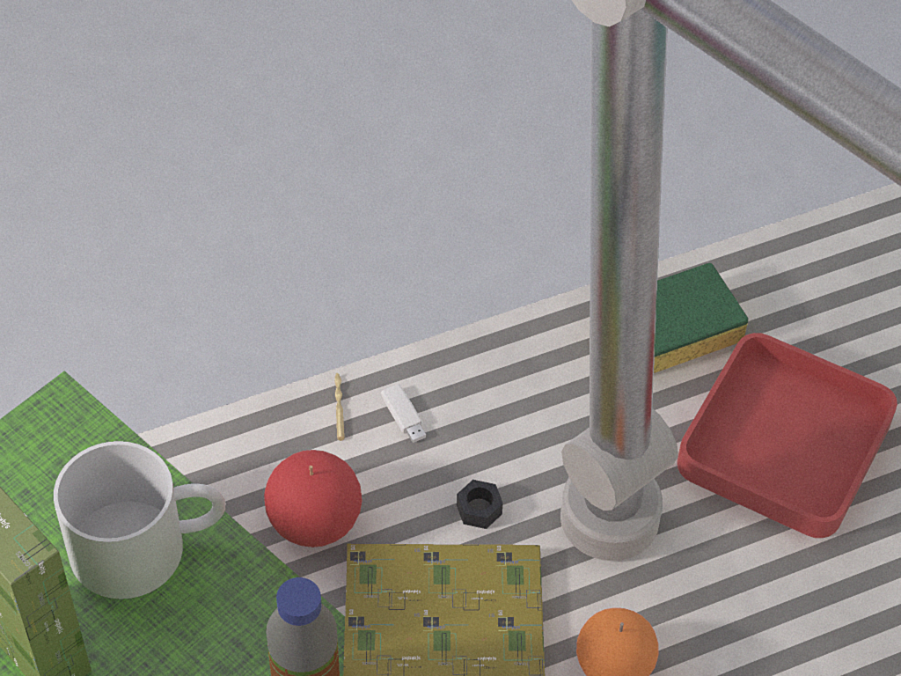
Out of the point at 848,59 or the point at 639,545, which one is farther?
the point at 639,545

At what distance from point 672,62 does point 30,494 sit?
5.983 ft

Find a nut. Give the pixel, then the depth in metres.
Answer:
[479,493], 1.575 metres

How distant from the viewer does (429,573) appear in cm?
152.5

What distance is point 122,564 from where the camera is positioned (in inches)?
58.33

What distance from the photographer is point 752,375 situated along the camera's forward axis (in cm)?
165.4

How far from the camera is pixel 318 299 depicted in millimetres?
2877

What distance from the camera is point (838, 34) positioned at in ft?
10.551

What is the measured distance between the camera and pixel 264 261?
2.916 meters

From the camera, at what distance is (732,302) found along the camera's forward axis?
5.460 feet

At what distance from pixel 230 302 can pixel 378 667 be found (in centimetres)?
144.9

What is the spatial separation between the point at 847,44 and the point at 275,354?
3.549ft

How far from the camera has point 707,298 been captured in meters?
1.666

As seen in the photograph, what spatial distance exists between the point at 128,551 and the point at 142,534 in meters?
0.019

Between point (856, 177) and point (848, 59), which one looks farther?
point (856, 177)

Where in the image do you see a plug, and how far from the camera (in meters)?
(403, 412), 1.619 meters

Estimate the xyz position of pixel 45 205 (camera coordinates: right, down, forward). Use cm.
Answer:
(-60.2, -19.7, 297.3)

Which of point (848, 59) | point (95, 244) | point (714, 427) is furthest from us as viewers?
point (95, 244)

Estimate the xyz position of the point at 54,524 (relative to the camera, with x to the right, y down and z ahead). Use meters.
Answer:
(-0.309, 0.145, 1.560)
